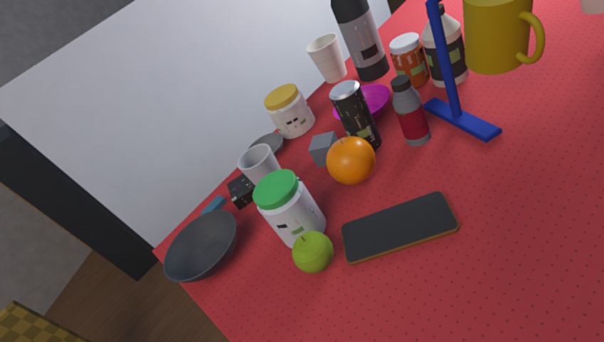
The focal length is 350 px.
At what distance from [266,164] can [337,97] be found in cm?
16.2

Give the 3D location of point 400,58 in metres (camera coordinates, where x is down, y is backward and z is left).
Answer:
(-0.220, -0.689, -0.193)

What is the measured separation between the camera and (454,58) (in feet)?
2.13

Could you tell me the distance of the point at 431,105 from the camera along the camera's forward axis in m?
0.65

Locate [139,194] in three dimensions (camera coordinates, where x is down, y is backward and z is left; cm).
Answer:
(6.5, -99.1, 45.7)

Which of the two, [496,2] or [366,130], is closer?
[496,2]

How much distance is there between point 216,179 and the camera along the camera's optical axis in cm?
113.7

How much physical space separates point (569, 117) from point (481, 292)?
305 mm

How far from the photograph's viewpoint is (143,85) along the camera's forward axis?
0.94 m

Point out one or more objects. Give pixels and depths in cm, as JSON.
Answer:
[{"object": "jar", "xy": [289, 111], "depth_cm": 75.6}, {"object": "cup", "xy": [327, 57], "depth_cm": 86.5}, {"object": "block", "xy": [321, 147], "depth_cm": 65.2}]

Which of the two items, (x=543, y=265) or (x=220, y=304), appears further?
(x=220, y=304)

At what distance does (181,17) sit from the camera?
0.96m

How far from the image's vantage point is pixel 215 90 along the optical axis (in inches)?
42.21

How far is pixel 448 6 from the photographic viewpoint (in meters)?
0.94

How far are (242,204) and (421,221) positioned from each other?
355mm

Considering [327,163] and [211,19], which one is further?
[211,19]

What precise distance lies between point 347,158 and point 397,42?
0.30 metres

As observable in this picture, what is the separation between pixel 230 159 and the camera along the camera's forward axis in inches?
45.48
